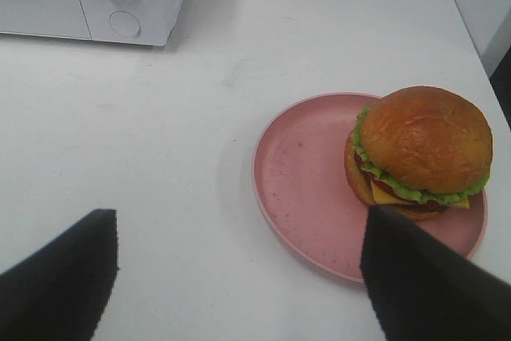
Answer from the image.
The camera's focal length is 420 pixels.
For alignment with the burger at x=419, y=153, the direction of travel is right.
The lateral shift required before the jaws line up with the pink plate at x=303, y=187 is 66 mm right.
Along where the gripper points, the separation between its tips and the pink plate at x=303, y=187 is 259 mm.
